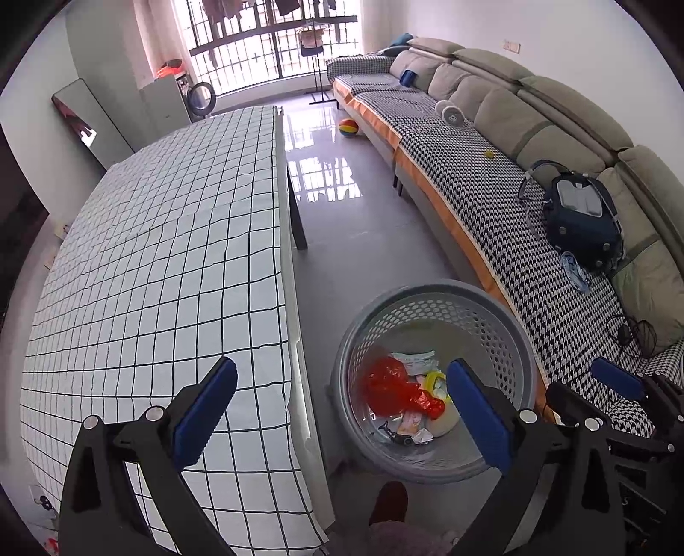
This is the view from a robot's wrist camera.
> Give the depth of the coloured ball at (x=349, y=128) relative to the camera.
Around 1.930 m.
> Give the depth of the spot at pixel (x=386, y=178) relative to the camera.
Around 1.651 m.
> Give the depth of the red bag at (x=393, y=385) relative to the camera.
Around 0.436 m.
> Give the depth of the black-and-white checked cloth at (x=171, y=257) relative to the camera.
Around 0.374 m.
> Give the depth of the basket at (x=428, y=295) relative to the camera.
Around 0.358 m.
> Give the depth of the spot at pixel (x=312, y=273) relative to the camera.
Around 1.264 m.
